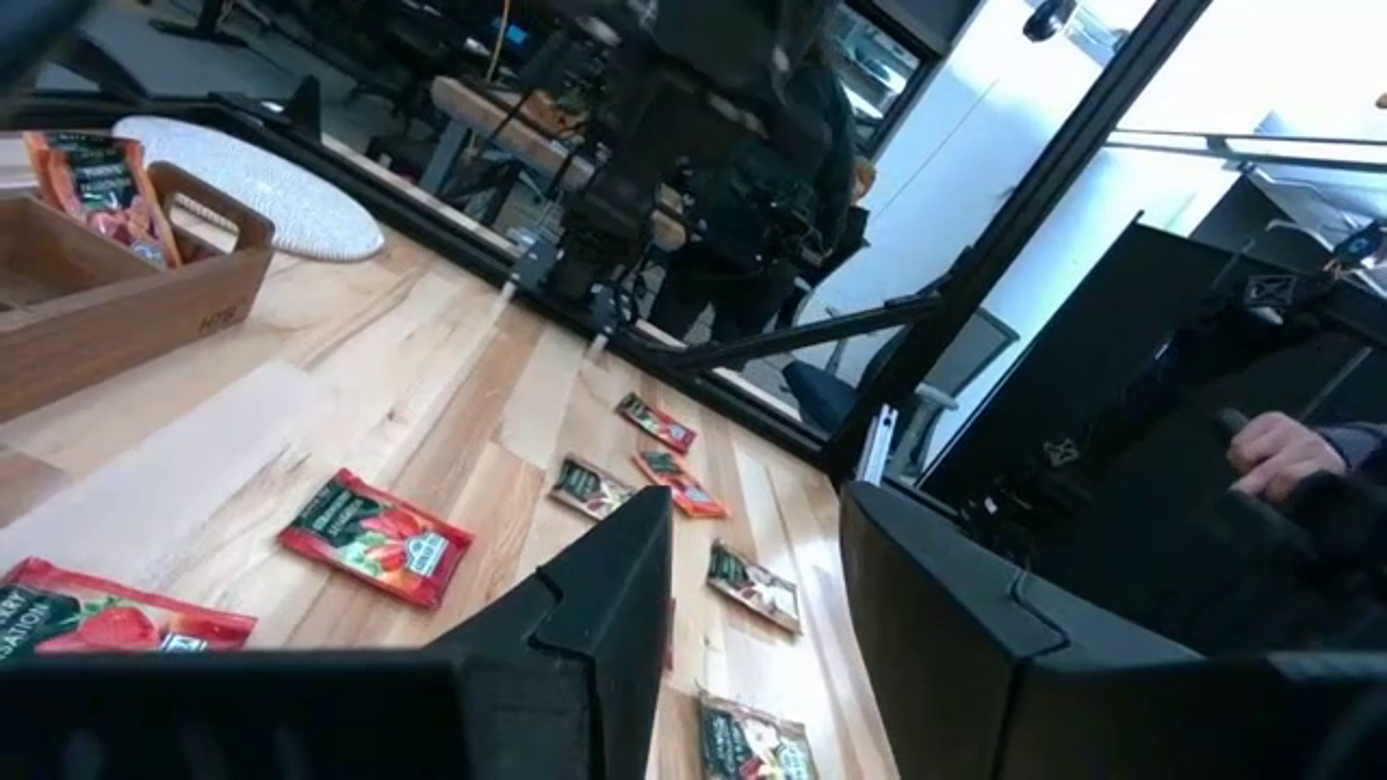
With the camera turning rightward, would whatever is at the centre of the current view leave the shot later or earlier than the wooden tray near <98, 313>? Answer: later
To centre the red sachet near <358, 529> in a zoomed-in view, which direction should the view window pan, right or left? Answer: left
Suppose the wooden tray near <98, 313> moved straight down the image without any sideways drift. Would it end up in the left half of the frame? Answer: yes
